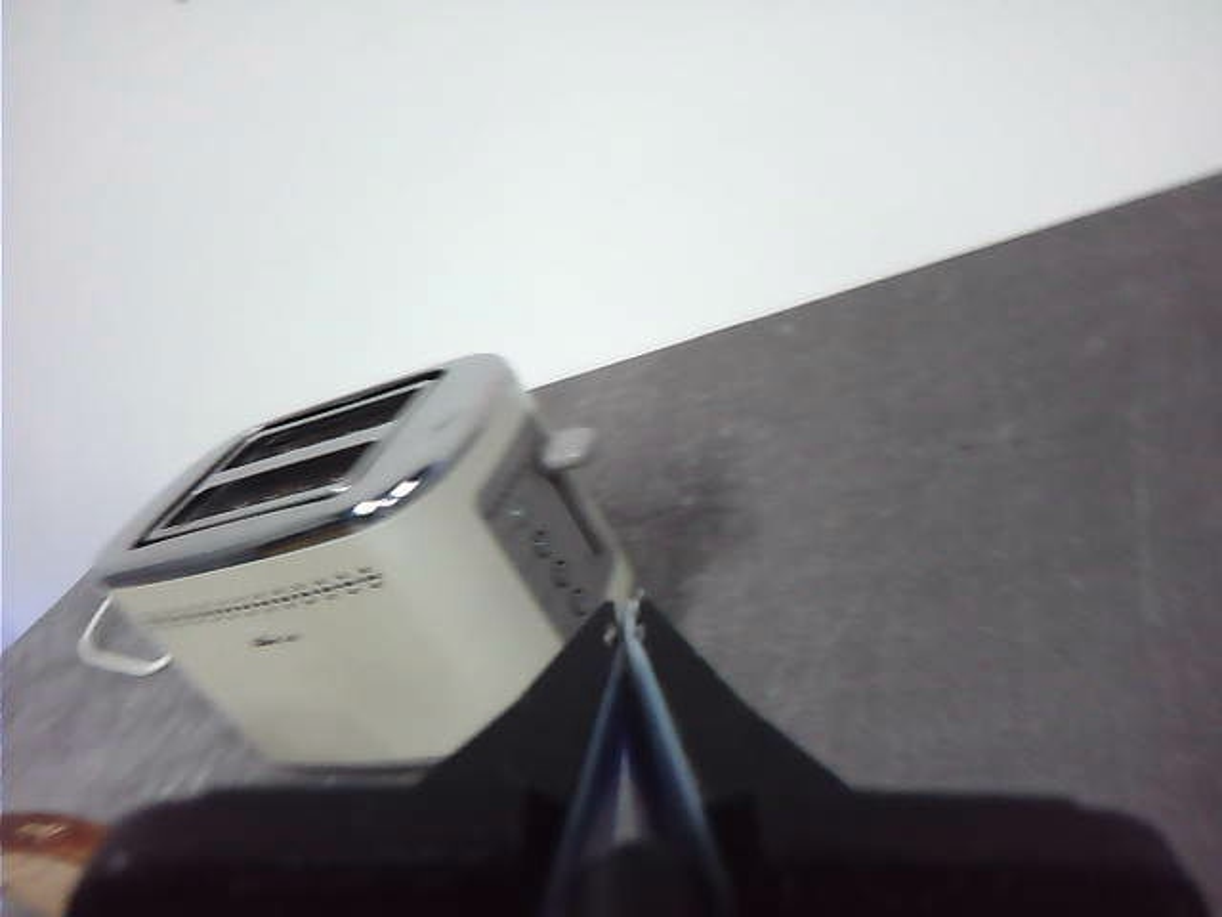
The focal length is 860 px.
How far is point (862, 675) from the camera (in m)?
0.416
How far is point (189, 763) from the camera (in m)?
0.608
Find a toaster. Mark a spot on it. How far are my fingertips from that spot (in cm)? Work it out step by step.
Where the fingertips would meet: pixel (633, 662), depth ≈ 12.3 cm
Toaster: pixel (363, 574), depth ≈ 39.1 cm
Forward = object depth - fingertip depth = 39.1 - 12.3 = 26.8 cm
Right of the fingertips ≈ -12.0 cm
Down from the fingertips ≈ 2.4 cm
Distance = sqrt(forward^2 + right^2 + down^2) = sqrt(26.8^2 + (-12.0)^2 + 2.4^2) = 29.5 cm
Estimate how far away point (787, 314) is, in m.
0.800
